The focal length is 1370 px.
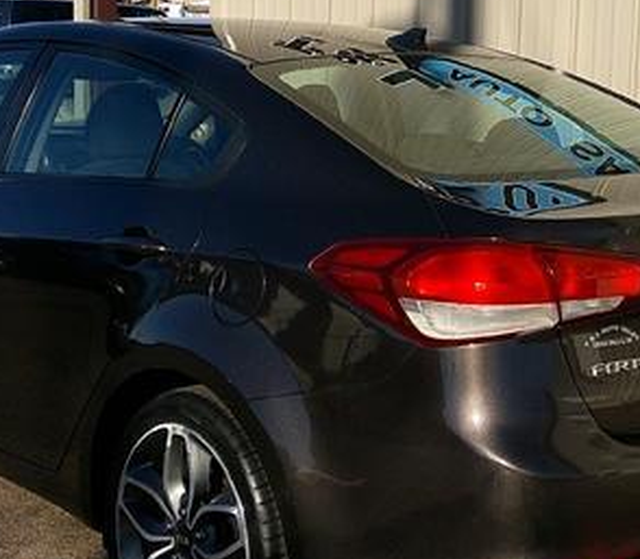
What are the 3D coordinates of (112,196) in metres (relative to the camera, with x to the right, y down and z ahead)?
(-0.53, -0.21, 3.51)

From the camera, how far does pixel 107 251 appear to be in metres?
3.45

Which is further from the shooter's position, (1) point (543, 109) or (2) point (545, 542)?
(1) point (543, 109)

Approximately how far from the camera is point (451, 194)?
9.66ft

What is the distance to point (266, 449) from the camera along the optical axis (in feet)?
9.87

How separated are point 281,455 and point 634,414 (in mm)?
751

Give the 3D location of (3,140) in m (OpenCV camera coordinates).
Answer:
(-0.92, -0.41, 4.00)

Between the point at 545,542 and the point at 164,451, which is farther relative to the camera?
the point at 164,451

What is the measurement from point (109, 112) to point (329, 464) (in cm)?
133

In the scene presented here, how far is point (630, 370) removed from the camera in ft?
9.23

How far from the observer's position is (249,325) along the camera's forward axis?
3047 mm

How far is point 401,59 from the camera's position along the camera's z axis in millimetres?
3918

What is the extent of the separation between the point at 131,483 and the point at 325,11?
4062 mm

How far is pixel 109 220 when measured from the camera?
3.47 metres

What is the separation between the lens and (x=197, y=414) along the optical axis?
3.17 metres

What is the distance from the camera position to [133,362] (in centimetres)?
333

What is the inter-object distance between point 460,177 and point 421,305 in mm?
464

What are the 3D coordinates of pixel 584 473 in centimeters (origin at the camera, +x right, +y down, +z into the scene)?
(53, 38, 273)

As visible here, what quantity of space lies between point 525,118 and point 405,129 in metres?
0.44

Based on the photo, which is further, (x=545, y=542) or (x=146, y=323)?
(x=146, y=323)

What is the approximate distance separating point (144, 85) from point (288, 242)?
87 cm
